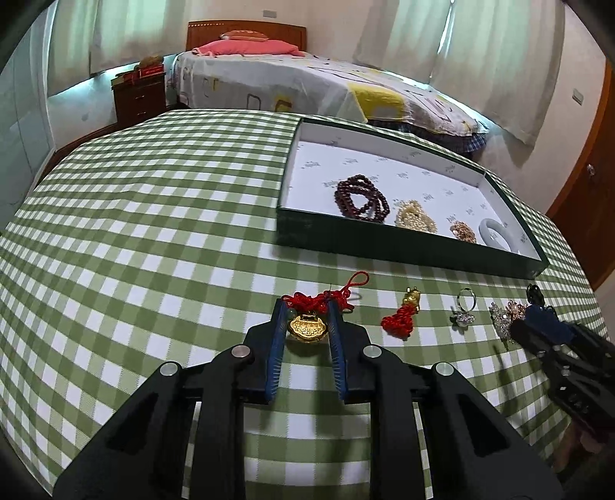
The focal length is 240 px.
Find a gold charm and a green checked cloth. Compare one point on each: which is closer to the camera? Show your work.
Gold charm: pixel (306, 327), depth ≈ 12.0 cm
Green checked cloth: pixel (142, 255), depth ≈ 15.0 cm
Depths: 12.0 < 15.0
Closer: gold charm
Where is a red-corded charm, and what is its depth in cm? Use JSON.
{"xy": [398, 325], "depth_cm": 13.9}
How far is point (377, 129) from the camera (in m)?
0.475
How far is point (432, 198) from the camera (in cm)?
26.9
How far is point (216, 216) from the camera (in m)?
0.189
